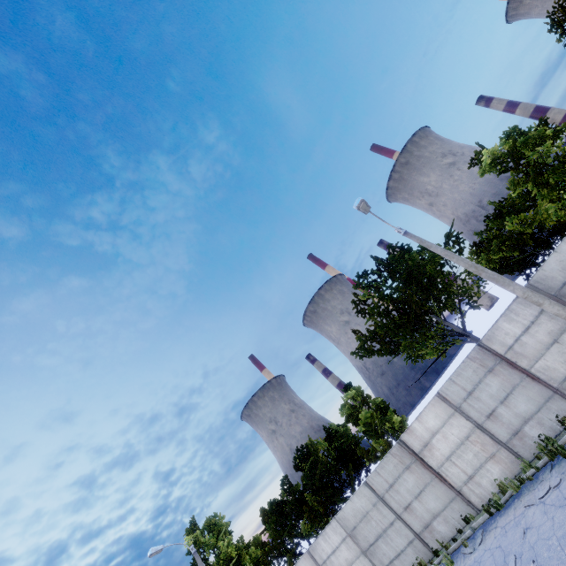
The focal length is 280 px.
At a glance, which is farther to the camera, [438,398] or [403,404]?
[403,404]

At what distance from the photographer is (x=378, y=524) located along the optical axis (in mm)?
13594

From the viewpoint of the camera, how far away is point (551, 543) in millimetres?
7473

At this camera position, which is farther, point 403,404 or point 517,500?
point 403,404

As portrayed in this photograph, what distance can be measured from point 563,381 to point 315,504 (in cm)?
1684

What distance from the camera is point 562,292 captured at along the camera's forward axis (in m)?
10.6

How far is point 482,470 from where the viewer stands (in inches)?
458

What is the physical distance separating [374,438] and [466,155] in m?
87.6

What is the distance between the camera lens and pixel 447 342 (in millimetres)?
14820

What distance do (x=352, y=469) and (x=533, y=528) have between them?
46.3ft

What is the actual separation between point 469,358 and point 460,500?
5.99m

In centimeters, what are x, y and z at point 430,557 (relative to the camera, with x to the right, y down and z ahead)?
(647, 1207, 1244)

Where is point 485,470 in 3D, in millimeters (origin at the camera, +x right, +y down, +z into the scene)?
(8273, 7694, 11586)

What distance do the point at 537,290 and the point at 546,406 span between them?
173 inches

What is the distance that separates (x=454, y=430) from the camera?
40.2 ft

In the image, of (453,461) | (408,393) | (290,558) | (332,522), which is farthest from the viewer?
(408,393)

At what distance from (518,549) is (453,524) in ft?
14.6

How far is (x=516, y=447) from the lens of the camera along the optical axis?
11.1 meters

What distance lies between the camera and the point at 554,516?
800 centimetres

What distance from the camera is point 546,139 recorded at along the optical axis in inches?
490

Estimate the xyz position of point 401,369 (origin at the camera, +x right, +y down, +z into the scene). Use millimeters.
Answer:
(32827, 23975, 78688)

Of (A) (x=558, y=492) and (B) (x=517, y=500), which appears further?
(B) (x=517, y=500)

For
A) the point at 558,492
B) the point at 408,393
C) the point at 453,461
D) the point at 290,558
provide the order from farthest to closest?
the point at 408,393 > the point at 290,558 > the point at 453,461 > the point at 558,492
